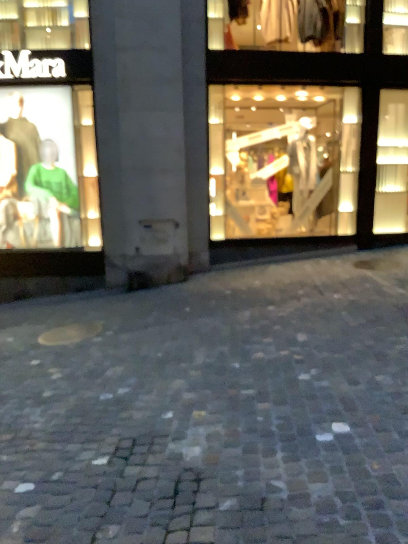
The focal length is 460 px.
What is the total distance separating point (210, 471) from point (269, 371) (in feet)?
4.15

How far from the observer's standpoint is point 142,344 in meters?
4.47

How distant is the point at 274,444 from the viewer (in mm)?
2441

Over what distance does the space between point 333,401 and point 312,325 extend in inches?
63.3

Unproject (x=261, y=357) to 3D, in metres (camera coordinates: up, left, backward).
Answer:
(-0.74, -0.47, -3.76)

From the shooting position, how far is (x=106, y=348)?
448cm

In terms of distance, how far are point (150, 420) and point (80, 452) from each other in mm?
467

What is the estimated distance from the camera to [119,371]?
3797 millimetres

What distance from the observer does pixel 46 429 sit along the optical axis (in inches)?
115

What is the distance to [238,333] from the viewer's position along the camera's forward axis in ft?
14.6

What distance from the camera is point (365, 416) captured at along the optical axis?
2.59 metres

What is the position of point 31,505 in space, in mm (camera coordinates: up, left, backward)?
(-1128, 805, -2172)

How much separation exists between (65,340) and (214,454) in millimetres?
2981

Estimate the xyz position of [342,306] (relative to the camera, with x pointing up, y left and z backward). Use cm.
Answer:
(-42, -146, -486)

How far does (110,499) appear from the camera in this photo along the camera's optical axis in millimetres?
2152

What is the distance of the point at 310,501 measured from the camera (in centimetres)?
197

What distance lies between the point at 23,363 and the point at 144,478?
2479 millimetres

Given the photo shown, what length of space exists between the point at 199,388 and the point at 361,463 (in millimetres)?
1337
